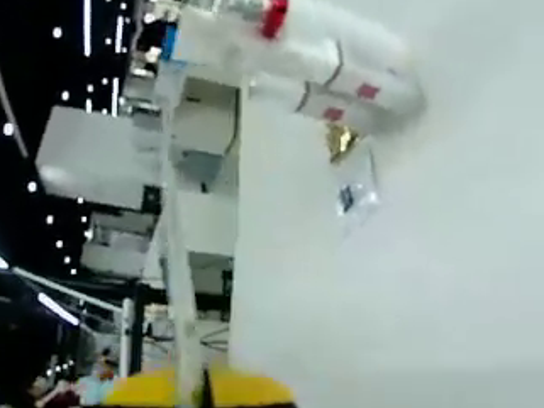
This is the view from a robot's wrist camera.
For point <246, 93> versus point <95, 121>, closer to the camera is point <246, 93>.
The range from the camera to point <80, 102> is 14.4 ft.
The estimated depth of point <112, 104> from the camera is 14.9 ft.
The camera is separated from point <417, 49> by 0.8 ft.
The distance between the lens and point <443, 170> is 0.7 ft.
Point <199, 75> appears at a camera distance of 9.7 ft.
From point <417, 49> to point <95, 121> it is 16.3 ft.
